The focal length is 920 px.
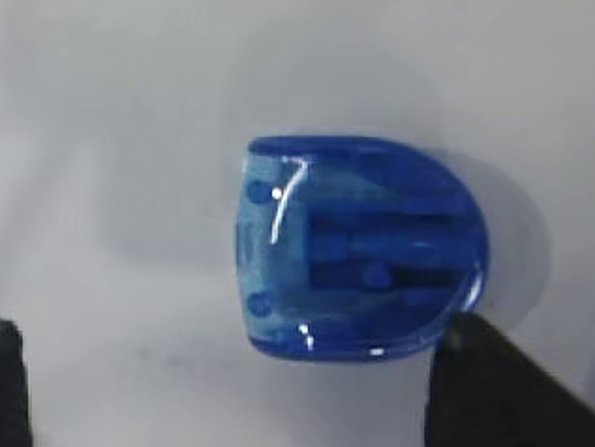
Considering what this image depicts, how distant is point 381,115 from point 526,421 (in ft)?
0.268

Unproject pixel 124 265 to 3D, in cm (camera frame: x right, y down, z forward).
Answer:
(-3.2, 0.8, 16.9)

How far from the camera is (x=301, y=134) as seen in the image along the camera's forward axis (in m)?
0.166

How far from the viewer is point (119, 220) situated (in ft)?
0.552

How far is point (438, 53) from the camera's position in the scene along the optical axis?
0.537 ft

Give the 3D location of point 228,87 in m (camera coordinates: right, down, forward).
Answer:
(-0.013, -0.025, 0.165)

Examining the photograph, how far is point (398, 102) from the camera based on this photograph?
0.165 meters

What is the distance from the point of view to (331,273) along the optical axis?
153 mm

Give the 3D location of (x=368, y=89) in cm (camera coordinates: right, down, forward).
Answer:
(1.3, -2.4, 16.5)

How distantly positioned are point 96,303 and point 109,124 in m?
0.033

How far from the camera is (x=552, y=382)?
102 millimetres

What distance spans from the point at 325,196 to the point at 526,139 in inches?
1.54

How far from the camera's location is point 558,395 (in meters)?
0.099

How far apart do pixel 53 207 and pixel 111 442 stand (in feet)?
0.147

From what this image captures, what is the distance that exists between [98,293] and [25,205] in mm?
21

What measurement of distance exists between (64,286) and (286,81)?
2.19 inches

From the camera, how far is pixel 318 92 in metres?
0.165

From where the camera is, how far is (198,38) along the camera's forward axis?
16.4cm
